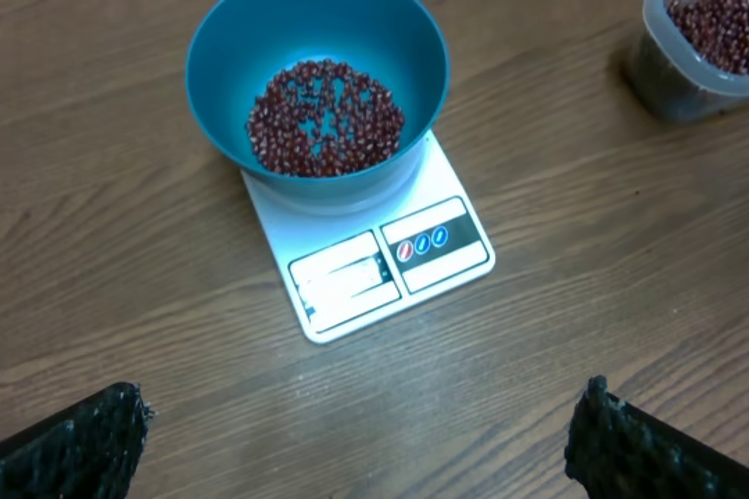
The blue bowl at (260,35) lies roughly 30.6 centimeters from the fingertips.
Measured left/right from the fingertips, the white scale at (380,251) sits 1.2 centimeters right.
The camera's distance to the white scale comes out to 33.1 centimeters.
